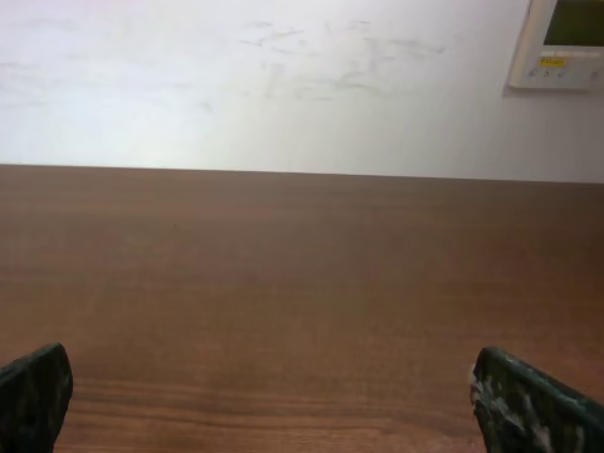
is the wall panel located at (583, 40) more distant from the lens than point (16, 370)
yes
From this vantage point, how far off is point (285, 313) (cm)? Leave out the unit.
35.8
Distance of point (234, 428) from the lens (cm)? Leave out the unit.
26.1
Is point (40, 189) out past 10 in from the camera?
yes
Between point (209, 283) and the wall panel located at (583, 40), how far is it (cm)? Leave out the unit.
56.1
